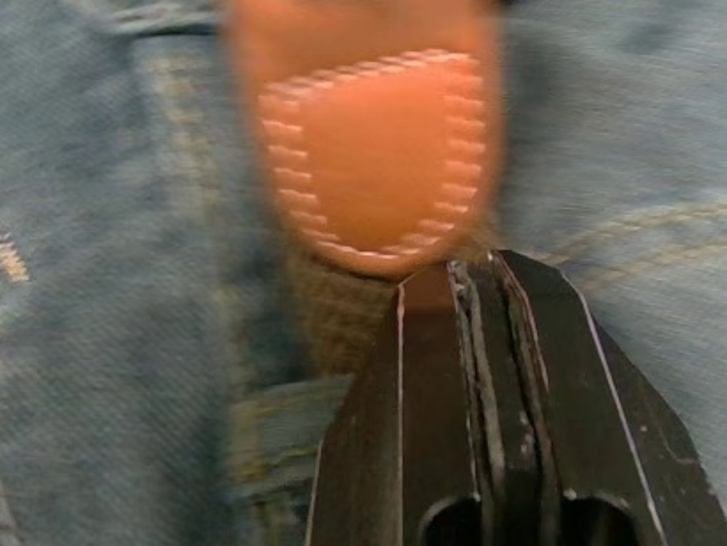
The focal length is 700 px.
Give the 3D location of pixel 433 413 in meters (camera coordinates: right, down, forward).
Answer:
(0.006, 0.012, 0.062)

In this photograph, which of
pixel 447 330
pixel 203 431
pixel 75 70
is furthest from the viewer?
pixel 75 70

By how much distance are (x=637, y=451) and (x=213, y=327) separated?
0.060 meters

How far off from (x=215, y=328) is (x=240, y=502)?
0.90 inches

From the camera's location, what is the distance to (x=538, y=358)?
6.6cm

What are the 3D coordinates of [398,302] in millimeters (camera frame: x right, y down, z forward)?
(4, 3, 76)

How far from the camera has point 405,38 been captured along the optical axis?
8.3 cm

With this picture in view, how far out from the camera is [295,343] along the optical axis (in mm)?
97

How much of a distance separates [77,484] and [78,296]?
0.026 meters

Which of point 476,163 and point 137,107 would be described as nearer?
point 476,163

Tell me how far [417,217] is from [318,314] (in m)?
0.019

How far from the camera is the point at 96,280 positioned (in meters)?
0.104

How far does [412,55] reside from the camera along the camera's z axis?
8.4 cm

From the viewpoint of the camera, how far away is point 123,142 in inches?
4.45

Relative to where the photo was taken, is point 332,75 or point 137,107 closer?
point 332,75

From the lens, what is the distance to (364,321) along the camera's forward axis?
0.093 m

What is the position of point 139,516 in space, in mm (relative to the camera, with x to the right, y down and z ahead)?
(-27, 30, 90)

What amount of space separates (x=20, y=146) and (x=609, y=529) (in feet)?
0.339

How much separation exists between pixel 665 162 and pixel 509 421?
5.9 centimetres

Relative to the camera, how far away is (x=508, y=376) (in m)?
0.066

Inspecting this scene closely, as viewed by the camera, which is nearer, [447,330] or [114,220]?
[447,330]

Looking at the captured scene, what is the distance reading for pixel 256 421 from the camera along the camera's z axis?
9.4cm

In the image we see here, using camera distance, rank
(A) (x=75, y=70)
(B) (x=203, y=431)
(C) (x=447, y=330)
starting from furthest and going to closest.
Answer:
(A) (x=75, y=70), (B) (x=203, y=431), (C) (x=447, y=330)
